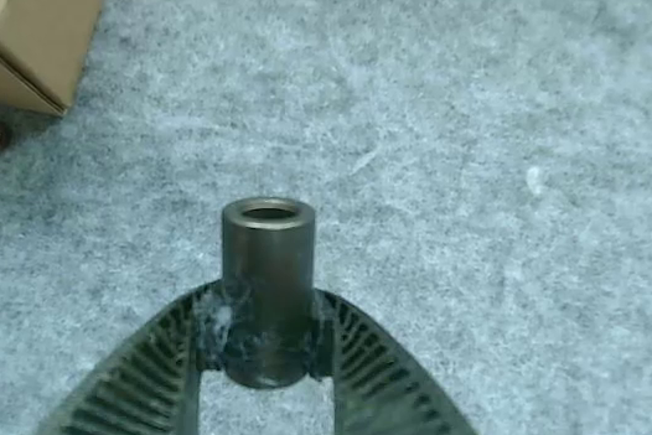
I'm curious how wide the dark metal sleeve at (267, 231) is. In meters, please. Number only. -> 0.018
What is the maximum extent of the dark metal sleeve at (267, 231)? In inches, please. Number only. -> 1.4
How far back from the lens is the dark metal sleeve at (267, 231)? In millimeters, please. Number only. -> 100
